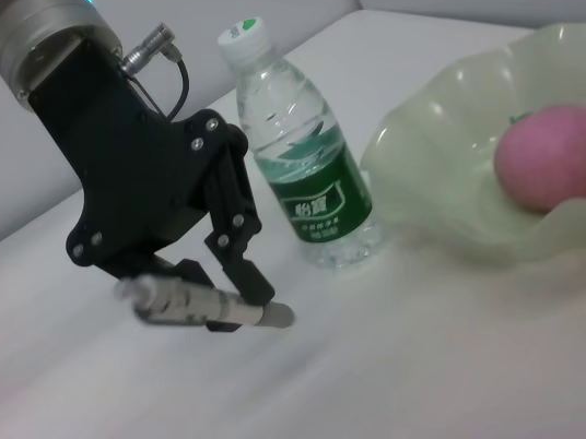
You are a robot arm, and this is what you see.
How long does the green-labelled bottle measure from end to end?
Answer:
17.9 cm
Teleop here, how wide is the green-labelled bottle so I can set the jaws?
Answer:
5.9 cm
